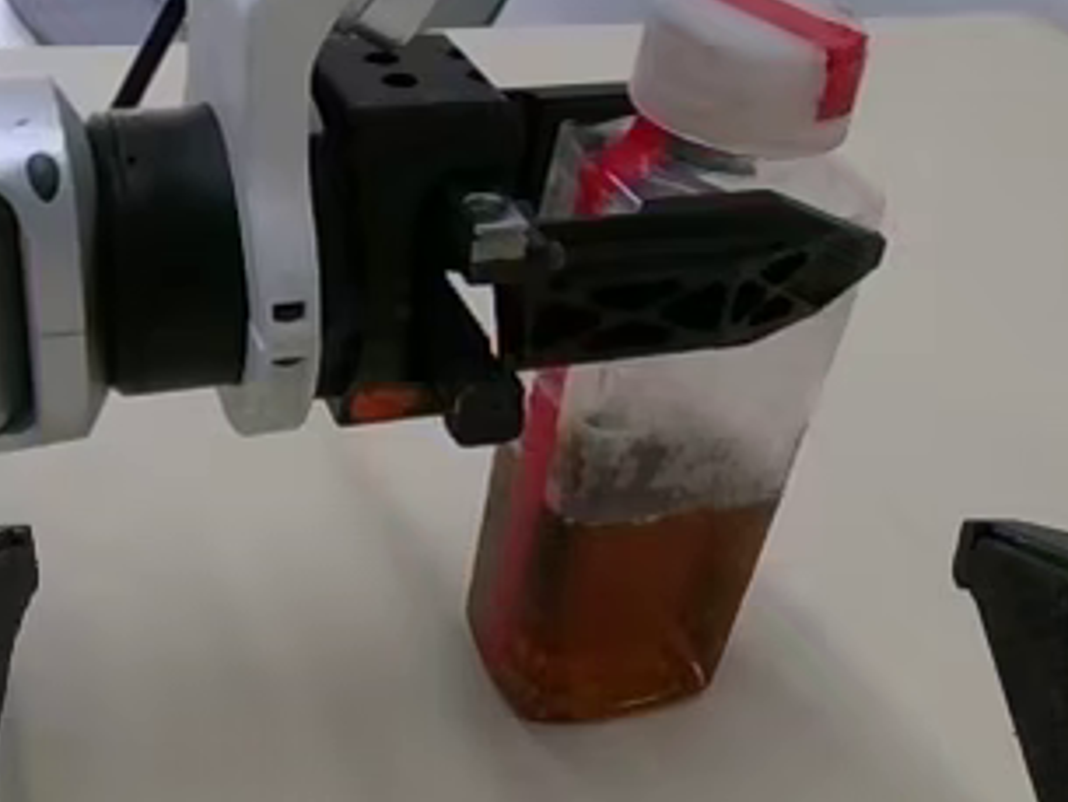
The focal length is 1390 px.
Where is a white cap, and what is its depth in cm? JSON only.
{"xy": [747, 68], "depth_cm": 21.9}
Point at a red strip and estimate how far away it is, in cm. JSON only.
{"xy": [842, 43], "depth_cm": 22.0}
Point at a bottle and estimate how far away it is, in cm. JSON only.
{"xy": [639, 492], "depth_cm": 27.5}
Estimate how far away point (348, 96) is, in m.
0.219
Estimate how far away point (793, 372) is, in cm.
26.2
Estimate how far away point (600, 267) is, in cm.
22.0
